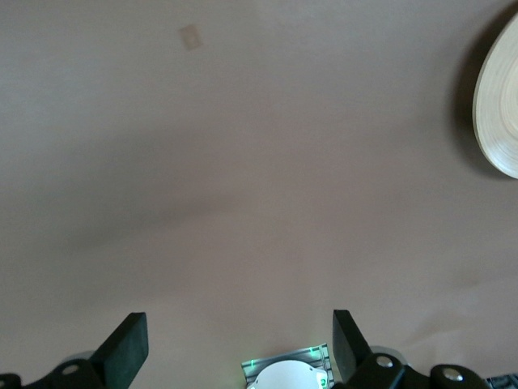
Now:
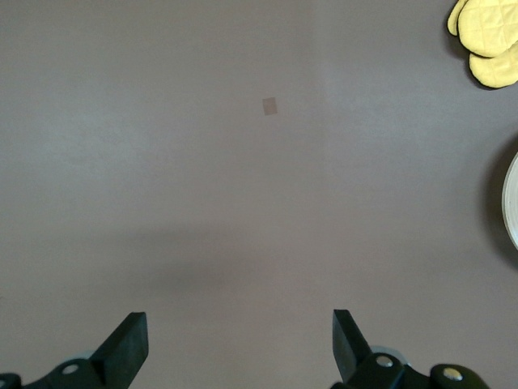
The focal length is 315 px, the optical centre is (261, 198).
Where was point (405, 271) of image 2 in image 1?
[375, 198]
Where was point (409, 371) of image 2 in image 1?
on the gripper
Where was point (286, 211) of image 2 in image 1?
[239, 163]
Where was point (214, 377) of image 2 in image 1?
[205, 333]
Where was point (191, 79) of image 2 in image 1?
[74, 15]
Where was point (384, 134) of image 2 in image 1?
[337, 50]
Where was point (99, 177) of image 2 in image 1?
[2, 169]
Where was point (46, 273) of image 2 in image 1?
out of view
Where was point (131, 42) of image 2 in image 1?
out of view
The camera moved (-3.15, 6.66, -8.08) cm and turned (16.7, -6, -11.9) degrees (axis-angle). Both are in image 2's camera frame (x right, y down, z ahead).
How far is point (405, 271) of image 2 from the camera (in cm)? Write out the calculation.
In image 1: (375, 198)
Lens distortion: small
Without the rotation = (375, 198) rotated by (-16.7, 6, 11.9) degrees = (409, 325)
Shift in y = 325 - 271 = 54 px
Pixels from centre = 325 - 198 = 127 px
Depth = (focal length * move down - pixels from centre * move ahead) / shift = (315 * 6.66 - 127 * (-8.08)) / 54 = (2097.9 - (-1026.16)) / 54 = 3124.06 / 54 = 57.9 cm
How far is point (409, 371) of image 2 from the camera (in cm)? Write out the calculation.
In image 1: it moves with the camera, so can't triangulate
Depth by eye: about 10.4 cm
